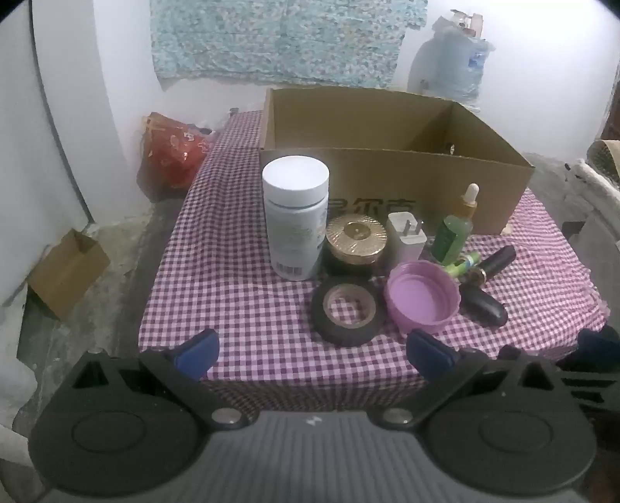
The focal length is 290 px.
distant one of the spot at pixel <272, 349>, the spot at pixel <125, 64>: the spot at pixel <125, 64>
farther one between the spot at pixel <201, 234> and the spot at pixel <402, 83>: the spot at pixel <402, 83>
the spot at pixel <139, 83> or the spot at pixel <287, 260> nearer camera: the spot at pixel <287, 260>
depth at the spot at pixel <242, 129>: 0.52 m
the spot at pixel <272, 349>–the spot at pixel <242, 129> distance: 0.44 m
